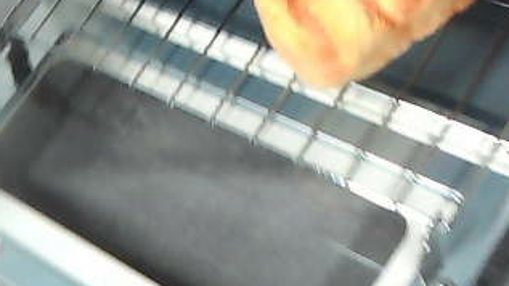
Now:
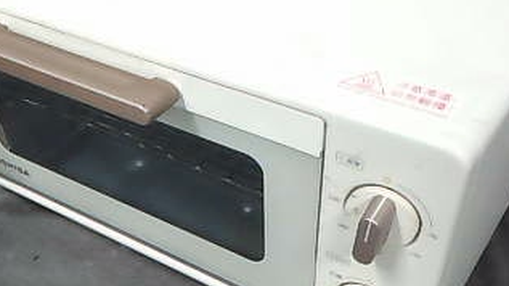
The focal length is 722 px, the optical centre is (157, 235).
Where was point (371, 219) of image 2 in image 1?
out of view
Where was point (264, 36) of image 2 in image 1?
out of view
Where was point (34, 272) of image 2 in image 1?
[135, 133]
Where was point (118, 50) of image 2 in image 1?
out of view
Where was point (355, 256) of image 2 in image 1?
out of view
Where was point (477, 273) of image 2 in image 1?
out of view
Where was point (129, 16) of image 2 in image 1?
out of view
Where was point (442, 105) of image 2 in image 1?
out of view
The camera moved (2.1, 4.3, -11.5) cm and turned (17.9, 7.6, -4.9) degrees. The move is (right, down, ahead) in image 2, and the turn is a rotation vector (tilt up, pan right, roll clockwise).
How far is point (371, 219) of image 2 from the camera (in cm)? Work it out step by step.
Same point in image 1: out of view, so can't triangulate
Depth by eye ≈ 32.6 cm
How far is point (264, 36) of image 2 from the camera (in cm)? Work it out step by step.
Same point in image 1: out of view, so can't triangulate
Depth by eye ≈ 36.1 cm
